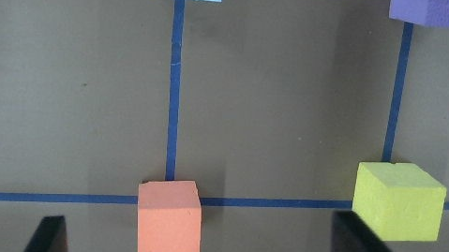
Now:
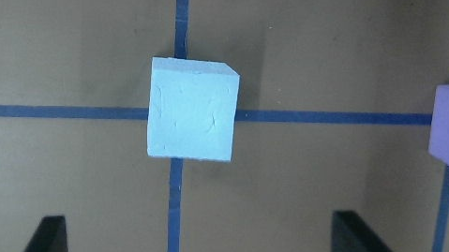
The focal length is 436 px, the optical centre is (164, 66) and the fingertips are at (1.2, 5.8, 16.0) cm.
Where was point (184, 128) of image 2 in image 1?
out of view
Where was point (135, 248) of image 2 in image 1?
[143, 96]
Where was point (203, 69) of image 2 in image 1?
out of view
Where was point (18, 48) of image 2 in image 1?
out of view
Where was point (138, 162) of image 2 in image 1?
[146, 22]
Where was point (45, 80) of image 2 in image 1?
out of view
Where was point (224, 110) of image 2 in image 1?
out of view
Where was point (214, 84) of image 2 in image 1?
out of view
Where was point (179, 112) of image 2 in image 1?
out of view
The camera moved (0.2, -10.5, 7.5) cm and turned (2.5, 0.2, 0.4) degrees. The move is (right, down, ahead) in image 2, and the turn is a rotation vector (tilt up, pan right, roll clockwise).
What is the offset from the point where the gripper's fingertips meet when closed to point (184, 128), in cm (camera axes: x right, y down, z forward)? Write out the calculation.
Same point in image 1: out of view, so can't triangulate
Estimated depth ≈ 29.6 cm
Right of the camera = (x − centre x) × depth / focal length = (184 − 164) × 29.6 / 436 = 1.4 cm
Down from the camera = (y − centre y) × depth / focal length = (128 − 66) × 29.6 / 436 = 4.2 cm
From the fingertips = (right, down, depth) − fingertips = (1.4, 4.2, 29.6) − (1.2, 5.8, 16.0) = (0.2, -1.6, 13.6) cm
Would closing now pinch that exact spot? no
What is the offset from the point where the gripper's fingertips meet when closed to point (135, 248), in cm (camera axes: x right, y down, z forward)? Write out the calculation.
Same point in image 1: (143, 96)
Lens distortion: small
Without the rotation = (143, 96) rotated by (-2.5, -0.2, -0.4) degrees = (142, 115)
Disparity in y = 115 − 248 = -133 px
Pixels from centre = 115 − 66 = 49 px
Depth = (focal length × move down − pixels from centre × move ahead) / disparity = (436 × (-10.5) − 49 × 7.5) / (-133) = (-4578 − 367.5) / (-133) = -4945.5 / (-133) = 37.2 cm
Right of the camera = (x − centre x) × depth / focal length = (135 − 164) × 37.2 / 436 = -2.5 cm
Down from the camera = (y − centre y) × depth / focal length = (248 − 66) × 37.2 / 436 = 15.5 cm
From the fingertips = (right, down, depth) − fingertips = (-2.5, 15.5, 37.2) − (1.2, 5.8, 16.0) = (-3.7, 9.7, 21.2) cm
Would closing now pinch that exact spot? no
